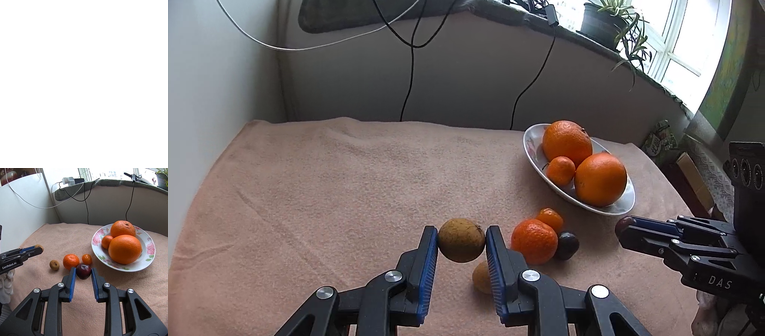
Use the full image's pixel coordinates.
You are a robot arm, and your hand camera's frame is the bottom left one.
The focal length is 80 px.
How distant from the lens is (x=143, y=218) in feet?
0.987

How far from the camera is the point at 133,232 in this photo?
0.173 meters

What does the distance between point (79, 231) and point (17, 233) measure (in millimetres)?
340

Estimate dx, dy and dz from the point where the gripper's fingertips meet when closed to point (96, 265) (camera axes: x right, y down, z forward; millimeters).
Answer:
(32, 0, 61)

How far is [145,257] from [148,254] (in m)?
0.014

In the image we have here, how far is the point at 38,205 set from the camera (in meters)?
0.375

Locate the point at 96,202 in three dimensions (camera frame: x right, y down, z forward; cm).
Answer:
(6.6, -26.2, 35.9)

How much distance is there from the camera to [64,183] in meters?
0.368

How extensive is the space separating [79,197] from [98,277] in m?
0.444

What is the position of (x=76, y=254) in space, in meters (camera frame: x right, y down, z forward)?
(-0.020, 0.006, 0.230)

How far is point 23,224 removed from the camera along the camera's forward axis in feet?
1.079

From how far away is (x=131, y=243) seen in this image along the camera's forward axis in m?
0.130

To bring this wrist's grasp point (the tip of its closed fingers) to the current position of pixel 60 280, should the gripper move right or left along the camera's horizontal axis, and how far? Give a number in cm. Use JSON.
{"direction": "left", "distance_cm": 5.6}

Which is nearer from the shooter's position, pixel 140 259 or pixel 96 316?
pixel 96 316

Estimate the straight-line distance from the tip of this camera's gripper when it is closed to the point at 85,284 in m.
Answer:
0.051

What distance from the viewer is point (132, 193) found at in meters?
0.223

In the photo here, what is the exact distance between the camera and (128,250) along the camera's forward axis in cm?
13.2

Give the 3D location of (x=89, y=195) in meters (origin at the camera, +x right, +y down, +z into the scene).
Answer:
(0.032, -0.296, 0.342)

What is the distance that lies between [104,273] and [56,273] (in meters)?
0.123

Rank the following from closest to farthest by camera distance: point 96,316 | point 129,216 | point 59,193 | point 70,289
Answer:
1. point 70,289
2. point 96,316
3. point 129,216
4. point 59,193

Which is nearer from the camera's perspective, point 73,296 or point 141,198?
point 73,296

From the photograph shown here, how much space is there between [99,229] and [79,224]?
141mm

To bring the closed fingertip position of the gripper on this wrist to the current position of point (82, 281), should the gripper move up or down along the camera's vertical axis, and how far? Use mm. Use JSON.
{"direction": "down", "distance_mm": 33}

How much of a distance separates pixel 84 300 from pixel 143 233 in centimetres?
24.0

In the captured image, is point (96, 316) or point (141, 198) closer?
point (96, 316)

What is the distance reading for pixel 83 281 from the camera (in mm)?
169

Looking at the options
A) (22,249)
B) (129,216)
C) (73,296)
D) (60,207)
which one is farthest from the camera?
(60,207)
